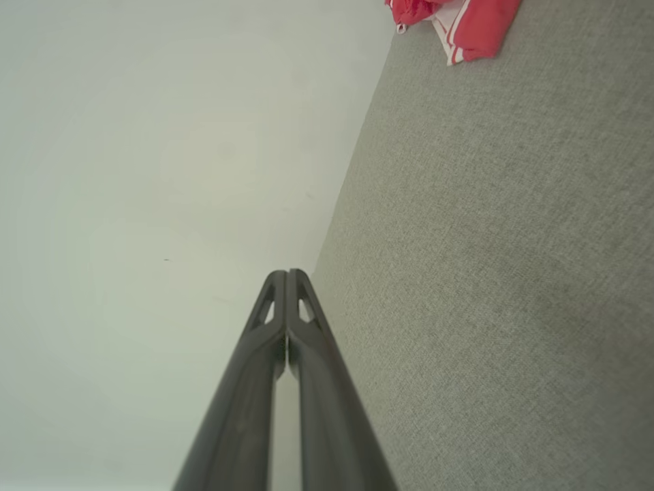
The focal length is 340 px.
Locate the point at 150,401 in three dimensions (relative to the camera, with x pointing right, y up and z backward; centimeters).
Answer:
(-44.3, -38.9, -76.9)

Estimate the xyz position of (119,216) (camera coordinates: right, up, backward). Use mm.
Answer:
(-374, 54, -574)

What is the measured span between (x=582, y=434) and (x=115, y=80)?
0.644m

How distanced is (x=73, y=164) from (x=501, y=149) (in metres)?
0.624

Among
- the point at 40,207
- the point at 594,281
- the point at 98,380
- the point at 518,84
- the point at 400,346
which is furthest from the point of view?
the point at 98,380

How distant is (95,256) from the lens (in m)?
0.597

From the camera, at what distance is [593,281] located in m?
0.136

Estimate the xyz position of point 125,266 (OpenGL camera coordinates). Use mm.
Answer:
(-393, -39, -615)

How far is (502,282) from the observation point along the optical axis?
173 mm

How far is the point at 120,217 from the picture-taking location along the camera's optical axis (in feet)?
1.888

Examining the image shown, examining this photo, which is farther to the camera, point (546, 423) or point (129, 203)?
point (129, 203)

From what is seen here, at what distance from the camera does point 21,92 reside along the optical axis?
473 millimetres

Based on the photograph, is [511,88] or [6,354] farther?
[6,354]

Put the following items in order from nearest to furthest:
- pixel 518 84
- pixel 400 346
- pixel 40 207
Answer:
1. pixel 518 84
2. pixel 400 346
3. pixel 40 207

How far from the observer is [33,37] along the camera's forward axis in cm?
45.0

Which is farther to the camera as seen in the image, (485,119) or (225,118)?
(225,118)

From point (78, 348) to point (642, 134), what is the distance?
90.4 cm

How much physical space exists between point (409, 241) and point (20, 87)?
618mm

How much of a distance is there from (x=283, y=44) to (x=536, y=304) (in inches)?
19.98

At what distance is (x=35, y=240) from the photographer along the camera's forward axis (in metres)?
0.567

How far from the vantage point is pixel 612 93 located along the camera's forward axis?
144 mm

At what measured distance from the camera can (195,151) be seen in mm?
550

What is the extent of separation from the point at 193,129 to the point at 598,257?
0.550 metres
